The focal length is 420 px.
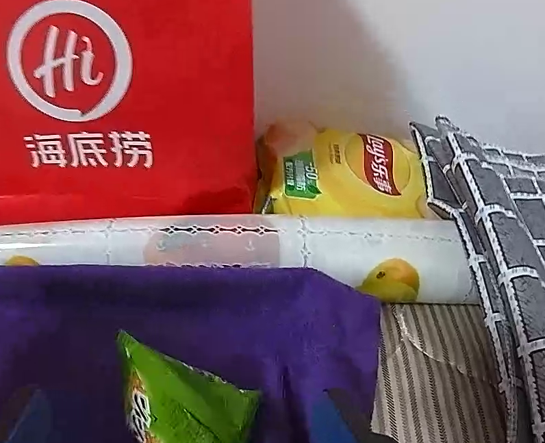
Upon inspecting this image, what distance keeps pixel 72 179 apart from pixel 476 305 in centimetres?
31.9

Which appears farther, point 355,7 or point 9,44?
point 355,7

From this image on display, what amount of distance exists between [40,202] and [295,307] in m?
0.209

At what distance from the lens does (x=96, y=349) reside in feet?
0.758

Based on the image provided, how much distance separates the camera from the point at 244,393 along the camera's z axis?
202 millimetres

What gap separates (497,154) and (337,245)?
0.594 ft

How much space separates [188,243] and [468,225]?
19.9cm

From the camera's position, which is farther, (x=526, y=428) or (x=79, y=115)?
(x=79, y=115)

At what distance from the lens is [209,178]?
0.279m

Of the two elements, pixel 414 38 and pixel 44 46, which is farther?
pixel 414 38

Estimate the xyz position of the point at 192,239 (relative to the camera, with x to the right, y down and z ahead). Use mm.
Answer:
(-50, 11, 257)

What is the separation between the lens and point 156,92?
240mm

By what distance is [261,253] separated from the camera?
0.260m

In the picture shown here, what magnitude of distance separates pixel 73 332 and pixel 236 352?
0.105 meters

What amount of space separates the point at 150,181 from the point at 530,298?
0.252 metres

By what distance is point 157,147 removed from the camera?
0.264 metres

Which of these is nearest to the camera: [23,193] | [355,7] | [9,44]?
[9,44]

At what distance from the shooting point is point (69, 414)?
0.195 metres

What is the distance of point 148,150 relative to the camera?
265 millimetres

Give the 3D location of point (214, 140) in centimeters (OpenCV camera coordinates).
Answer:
(-3.5, -5.2, 26.2)

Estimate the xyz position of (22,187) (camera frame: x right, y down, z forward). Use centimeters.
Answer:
(-19.0, -3.1, 28.5)

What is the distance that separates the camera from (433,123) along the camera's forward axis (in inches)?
15.20

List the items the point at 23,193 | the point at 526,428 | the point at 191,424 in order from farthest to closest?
the point at 23,193 > the point at 526,428 > the point at 191,424
